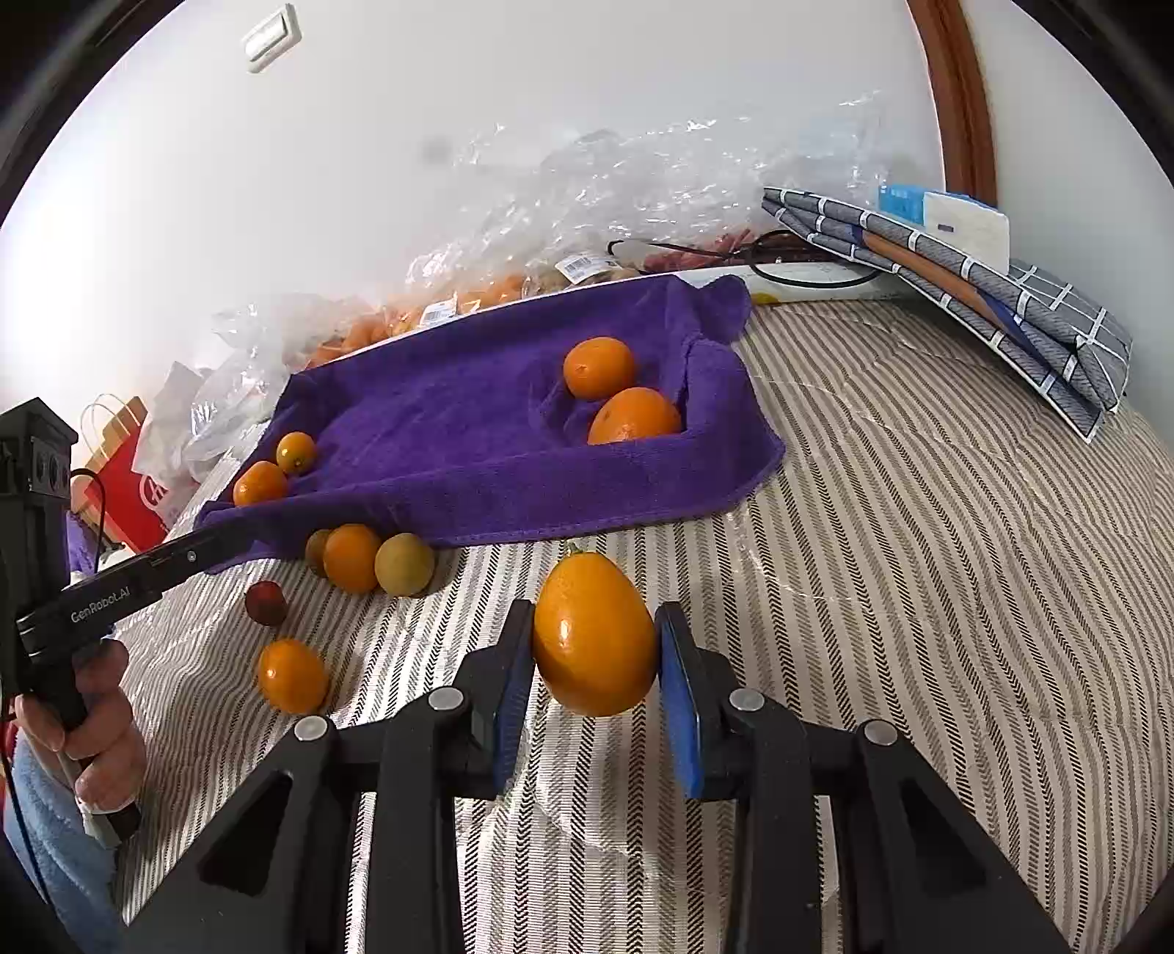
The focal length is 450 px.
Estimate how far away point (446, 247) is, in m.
0.44
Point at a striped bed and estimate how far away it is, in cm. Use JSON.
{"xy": [916, 573], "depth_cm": 13.2}
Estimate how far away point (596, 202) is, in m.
0.38
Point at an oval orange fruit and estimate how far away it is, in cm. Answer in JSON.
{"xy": [593, 641], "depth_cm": 9.8}
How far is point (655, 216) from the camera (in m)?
0.35
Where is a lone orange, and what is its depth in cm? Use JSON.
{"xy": [290, 675], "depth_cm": 13.8}
